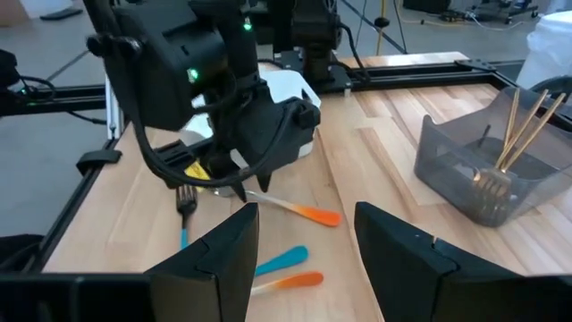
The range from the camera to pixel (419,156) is 15 inches.
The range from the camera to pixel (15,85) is 21 inches.
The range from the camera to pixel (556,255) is 12 inches.
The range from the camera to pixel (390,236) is 3 inches.
